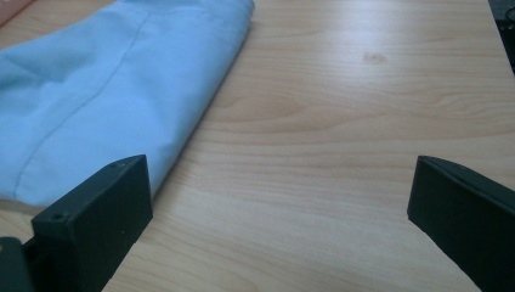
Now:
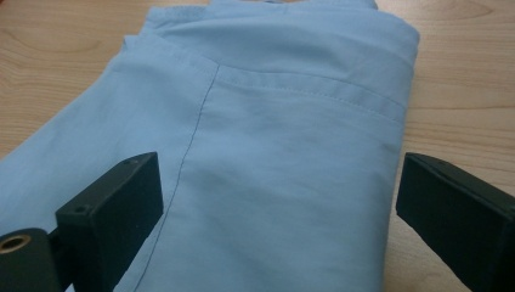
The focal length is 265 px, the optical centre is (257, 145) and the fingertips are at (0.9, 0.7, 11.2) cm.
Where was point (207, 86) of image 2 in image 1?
[142, 22]
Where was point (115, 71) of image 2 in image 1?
[96, 15]
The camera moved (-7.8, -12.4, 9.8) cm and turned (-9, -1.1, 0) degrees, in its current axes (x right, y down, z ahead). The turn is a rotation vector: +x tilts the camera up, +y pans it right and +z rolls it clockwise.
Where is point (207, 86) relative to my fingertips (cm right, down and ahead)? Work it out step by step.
Match in image 1: (142, 22)
Lens distortion: small
Corrected for the turn = (142, 22) rotated by (9, 1.1, 0) degrees = (138, -32)
Shift in y = -32 − 86 = -118 px
Pixels from centre = -32 − 145 = -177 px
Depth = (focal length × move down − pixels from centre × move ahead) ÷ shift = (265 × (-12.4) − (-177) × 9.8) ÷ (-118) = (-3286 − (-1734.6)) ÷ (-118) = -1551.4 ÷ (-118) = 13.1 cm
Right of the camera = (x − centre x) × depth ÷ focal length = (207 − 257) × 13.1 ÷ 265 = -2.5 cm
Down from the camera = (y − centre y) × depth ÷ focal length = (86 − 145) × 13.1 ÷ 265 = -2.9 cm
Offset = (right, down, depth) − fingertips = (-2.5, -2.9, 13.1) − (0.9, 0.7, 11.2) = (-3.4, -3.6, 1.9) cm
Between the fingers? no
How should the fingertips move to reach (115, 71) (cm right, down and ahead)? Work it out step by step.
Match in image 1: (96, 15)
Lens distortion: small
Corrected for the turn = (96, 15) rotated by (9, 1.1, 0) degrees = (88, -39)
Shift in y = -39 − 71 = -110 px
Pixels from centre = -39 − 145 = -184 px
Depth = (focal length × move down − pixels from centre × move ahead) ÷ shift = (265 × (-12.4) − (-184) × 9.8) ÷ (-110) = (-3286 − (-1803.2)) ÷ (-110) = -1482.8 ÷ (-110) = 13.5 cm
Right of the camera = (x − centre x) × depth ÷ focal length = (115 − 257) × 13.5 ÷ 265 = -7.2 cm
Down from the camera = (y − centre y) × depth ÷ focal length = (71 − 145) × 13.5 ÷ 265 = -3.8 cm
Offset = (right, down, depth) − fingertips = (-7.2, -3.8, 13.5) − (0.9, 0.7, 11.2) = (-8.1, -4.5, 2.3) cm
Between the fingers? no
